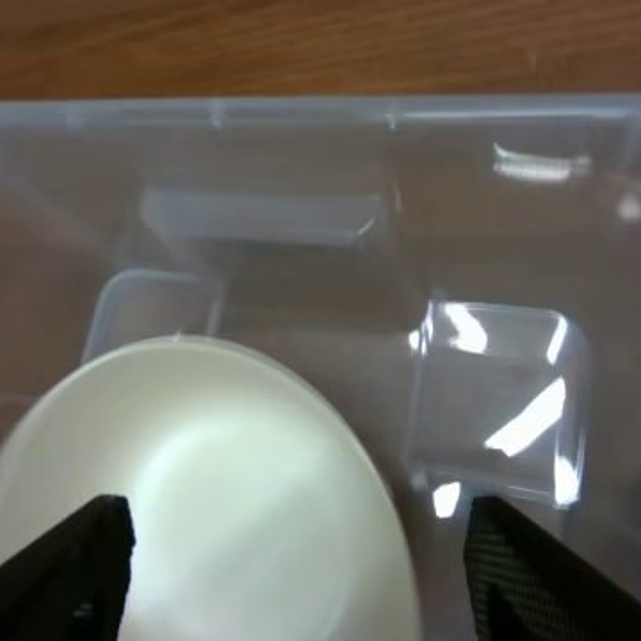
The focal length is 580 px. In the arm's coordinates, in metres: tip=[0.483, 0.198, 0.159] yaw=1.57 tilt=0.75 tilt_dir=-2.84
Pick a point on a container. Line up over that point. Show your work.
Container: at (517, 266)
Where the gripper would land: (392, 503)
Error right in the image: about 0.055 m
Error up in the image: about 0.088 m
Image right, in the arm's axes = (cos(yaw), sin(yaw)) = (cos(1.57), sin(1.57)) = (0.001, 1.000)
Image up, in the arm's axes = (-sin(yaw), cos(yaw)) = (-1.000, 0.001)
Move = error right * image right + error up * image up = 0.055 * (0.001, 1.000) + 0.088 * (-1.000, 0.001) = (-0.088, 0.055) m
Goal = tip + move = (0.483, 0.198) + (-0.088, 0.055) = (0.395, 0.253) m
Distance to move = sqrt((-0.088)^2 + 0.055^2) = 0.104 m
Lined up before the move (within 0.02 m)? 0.104 >= 0.02, so no
